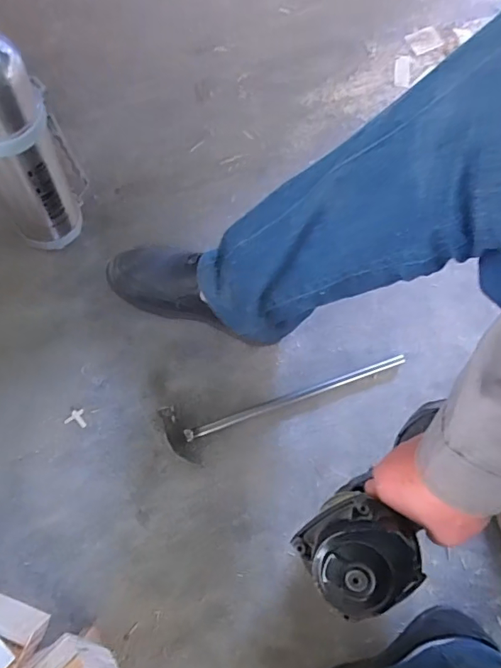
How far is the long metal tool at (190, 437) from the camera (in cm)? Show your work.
Opposite edges: (158, 418), (404, 362)
Actual size across the view ≈ 36.1 cm
Size in pixels = √((404 - 158)² + (418 - 362)²) = 252 px
Focal length ≈ 460 px
Distance = focal length · actual size / size in pixels = 460 · 36.1 / 252 = 65.9 cm
